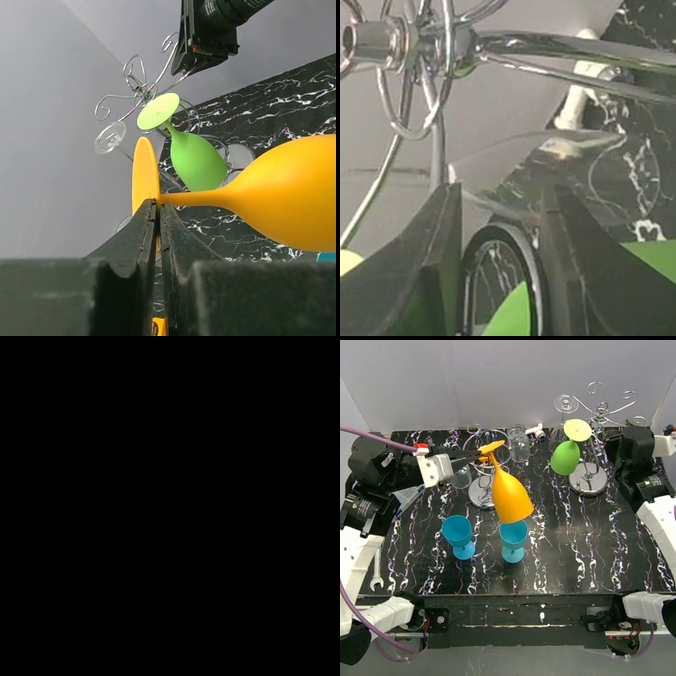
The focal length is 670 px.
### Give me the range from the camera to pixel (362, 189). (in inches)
That's 26.5 inches.

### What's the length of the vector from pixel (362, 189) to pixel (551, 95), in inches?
~8.3 inches

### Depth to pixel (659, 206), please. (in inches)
Somewhere near 21.9 inches.

